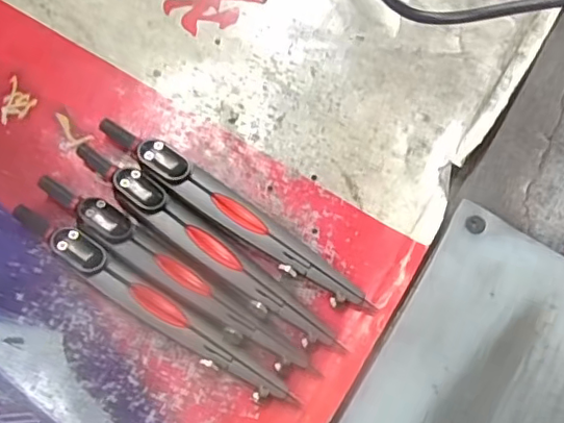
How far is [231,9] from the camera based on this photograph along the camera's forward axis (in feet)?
0.886

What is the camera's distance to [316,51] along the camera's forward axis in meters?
0.264

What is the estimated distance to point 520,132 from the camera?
0.256 m

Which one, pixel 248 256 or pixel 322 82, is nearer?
pixel 248 256

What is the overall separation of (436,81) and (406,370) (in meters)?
0.124

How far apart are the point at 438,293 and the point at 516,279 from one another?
0.031 metres

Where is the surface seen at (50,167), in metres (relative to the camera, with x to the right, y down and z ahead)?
(-0.097, -0.019, 0.249)

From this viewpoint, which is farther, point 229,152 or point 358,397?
point 229,152

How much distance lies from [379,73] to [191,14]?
8.9cm

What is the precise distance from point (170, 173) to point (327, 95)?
0.077 metres

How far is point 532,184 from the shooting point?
249 millimetres

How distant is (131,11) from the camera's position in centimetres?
26.8

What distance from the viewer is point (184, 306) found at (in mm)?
227

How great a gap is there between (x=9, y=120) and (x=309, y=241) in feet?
0.456

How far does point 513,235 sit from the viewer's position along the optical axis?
0.772 feet

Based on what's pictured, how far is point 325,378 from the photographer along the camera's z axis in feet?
0.729

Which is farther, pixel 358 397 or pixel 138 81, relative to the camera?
pixel 138 81

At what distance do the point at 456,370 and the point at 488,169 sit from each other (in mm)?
86

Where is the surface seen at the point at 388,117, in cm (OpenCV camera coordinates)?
(4.6, -4.1, 25.5)

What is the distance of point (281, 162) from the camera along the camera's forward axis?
0.814ft

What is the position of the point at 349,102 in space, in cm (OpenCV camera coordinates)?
(2.9, -4.7, 25.8)
